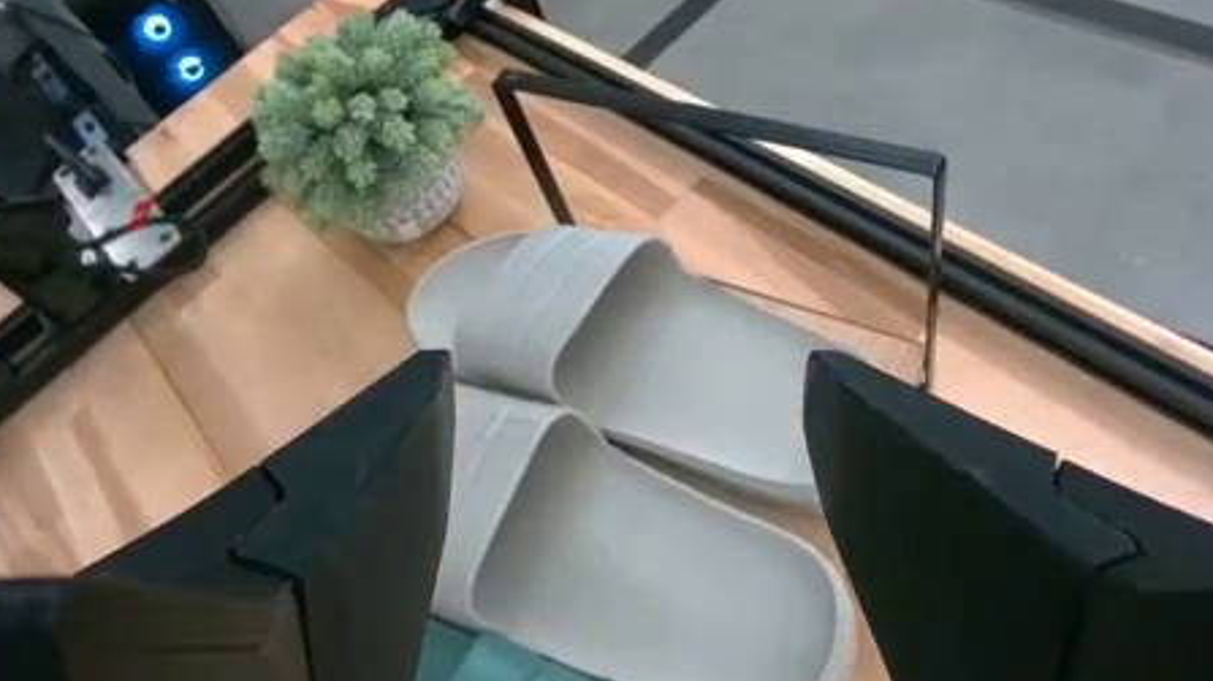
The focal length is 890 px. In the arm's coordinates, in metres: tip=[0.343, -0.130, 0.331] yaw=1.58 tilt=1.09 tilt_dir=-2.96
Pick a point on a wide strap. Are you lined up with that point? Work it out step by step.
Wide strap: at (522, 321)
Where the gripper would land if it went straight down: below the picture
Offset right in the picture ≈ -0.108 m
Offset up in the picture ≈ 0.182 m
Picture right, in the arm's axes = (cos(yaw), sin(yaw)) = (cos(1.58), sin(1.58)) = (-0.009, 1.000)
Picture up, in the arm's axes = (-sin(yaw), cos(yaw)) = (-1.000, -0.009)
Move = offset right × picture right + offset up × picture up = -0.108 × (-0.009, 1.000) + 0.182 × (-1.000, -0.009) = (-0.181, -0.110) m
Target = tip + move = (0.343, -0.130) + (-0.181, -0.110) = (0.162, -0.240) m
Distance to move = √((-0.181)² + (-0.110)²) = 0.212 m
Lined up (within 0.02 m)? 0.212 ≥ 0.02, so no
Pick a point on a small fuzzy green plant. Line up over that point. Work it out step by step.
Small fuzzy green plant: at (364, 109)
Where the gripper would land if it went straight down: below the picture
Offset right in the picture ≈ -0.206 m
Offset up in the picture ≈ 0.341 m
Picture right, in the arm's axes = (cos(yaw), sin(yaw)) = (cos(1.58), sin(1.58)) = (-0.009, 1.000)
Picture up, in the arm's axes = (-sin(yaw), cos(yaw)) = (-1.000, -0.009)
Move = offset right × picture right + offset up × picture up = -0.206 × (-0.009, 1.000) + 0.341 × (-1.000, -0.009) = (-0.339, -0.209) m
Target = tip + move = (0.343, -0.130) + (-0.339, -0.209) = (0.004, -0.339) m
Distance to move = √((-0.339)² + (-0.209)²) = 0.398 m
Lined up already (within 0.02 m)? 0.398 ≥ 0.02, so no
